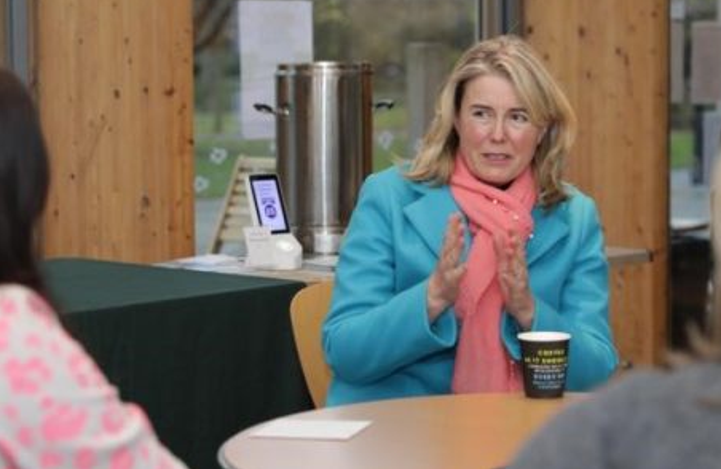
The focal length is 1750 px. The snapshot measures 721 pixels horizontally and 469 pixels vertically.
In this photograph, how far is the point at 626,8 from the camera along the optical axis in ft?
22.2

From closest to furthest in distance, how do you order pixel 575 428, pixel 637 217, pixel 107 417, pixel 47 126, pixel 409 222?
pixel 575 428, pixel 107 417, pixel 409 222, pixel 47 126, pixel 637 217

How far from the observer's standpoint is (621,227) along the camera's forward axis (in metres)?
6.87

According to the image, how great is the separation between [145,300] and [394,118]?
9.67 feet

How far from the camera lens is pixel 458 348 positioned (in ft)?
11.4

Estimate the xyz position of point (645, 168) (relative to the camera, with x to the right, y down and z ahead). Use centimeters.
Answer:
(111, -26, 677)

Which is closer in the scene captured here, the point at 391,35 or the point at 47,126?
the point at 47,126

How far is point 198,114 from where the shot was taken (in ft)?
20.7

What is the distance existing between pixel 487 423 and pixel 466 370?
71cm

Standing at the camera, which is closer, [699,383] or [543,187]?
[699,383]

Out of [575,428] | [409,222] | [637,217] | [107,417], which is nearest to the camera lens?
[575,428]

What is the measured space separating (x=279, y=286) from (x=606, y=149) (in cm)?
275

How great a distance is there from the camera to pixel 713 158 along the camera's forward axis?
24.4 ft

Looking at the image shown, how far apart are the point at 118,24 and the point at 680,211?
9.26 feet

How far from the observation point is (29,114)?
189 centimetres

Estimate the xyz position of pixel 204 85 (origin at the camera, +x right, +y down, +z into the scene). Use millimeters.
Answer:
(-560, -538, 6334)

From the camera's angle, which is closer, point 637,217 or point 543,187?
point 543,187

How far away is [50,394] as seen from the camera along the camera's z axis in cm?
179

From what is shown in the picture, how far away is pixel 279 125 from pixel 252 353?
145 centimetres

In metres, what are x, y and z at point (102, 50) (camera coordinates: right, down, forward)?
(-0.82, -0.59, 5.60)

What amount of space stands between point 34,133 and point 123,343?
2.14 meters

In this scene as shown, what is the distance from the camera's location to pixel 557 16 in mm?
6959

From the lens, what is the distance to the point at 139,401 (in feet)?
13.2
